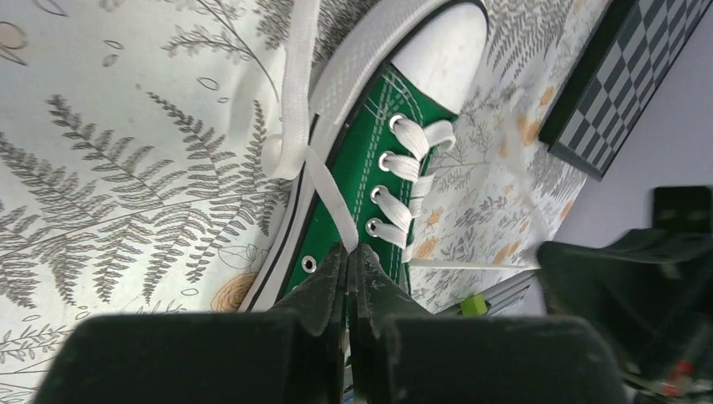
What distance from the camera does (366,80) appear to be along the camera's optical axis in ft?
0.52

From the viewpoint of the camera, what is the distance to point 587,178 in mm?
649

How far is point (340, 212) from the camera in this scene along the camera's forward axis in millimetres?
136

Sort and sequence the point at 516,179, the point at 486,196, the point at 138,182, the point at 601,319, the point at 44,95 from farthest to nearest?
1. the point at 516,179
2. the point at 486,196
3. the point at 601,319
4. the point at 138,182
5. the point at 44,95

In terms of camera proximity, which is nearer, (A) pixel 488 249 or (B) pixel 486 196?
(B) pixel 486 196

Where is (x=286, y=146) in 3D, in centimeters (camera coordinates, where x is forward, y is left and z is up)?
(15.6, 3.1, 2.6)

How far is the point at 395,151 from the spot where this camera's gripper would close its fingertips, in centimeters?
5.3

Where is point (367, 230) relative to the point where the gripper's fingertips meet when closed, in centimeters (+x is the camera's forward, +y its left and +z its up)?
(2.9, -0.7, 0.7)

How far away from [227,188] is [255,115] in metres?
0.04

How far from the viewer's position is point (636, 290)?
194 millimetres

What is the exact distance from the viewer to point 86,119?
12.5 centimetres

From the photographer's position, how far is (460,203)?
0.35 meters

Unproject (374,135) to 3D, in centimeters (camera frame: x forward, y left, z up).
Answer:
(16.5, -0.7, 3.2)

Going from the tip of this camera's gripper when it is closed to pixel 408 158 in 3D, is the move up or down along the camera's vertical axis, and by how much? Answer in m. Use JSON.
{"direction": "up", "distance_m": 0.041}

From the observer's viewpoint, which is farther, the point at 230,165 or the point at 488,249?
the point at 488,249

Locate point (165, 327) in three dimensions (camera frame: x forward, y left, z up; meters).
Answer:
(0.032, 0.017, -0.011)

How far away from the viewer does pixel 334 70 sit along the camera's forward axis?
0.16 metres

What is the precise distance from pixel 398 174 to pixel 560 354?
146mm

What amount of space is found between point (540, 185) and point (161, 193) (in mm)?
466

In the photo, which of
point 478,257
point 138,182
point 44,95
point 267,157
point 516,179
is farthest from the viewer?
point 478,257

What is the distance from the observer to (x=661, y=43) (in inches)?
18.13

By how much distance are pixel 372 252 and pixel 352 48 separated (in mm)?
92

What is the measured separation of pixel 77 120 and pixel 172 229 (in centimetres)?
6.0

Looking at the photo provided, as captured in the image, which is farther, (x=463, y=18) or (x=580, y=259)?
(x=580, y=259)

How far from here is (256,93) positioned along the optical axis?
0.16 m

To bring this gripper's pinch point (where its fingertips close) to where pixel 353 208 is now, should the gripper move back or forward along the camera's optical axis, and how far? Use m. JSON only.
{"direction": "forward", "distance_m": 0.024}

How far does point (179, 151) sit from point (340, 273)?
0.310 feet
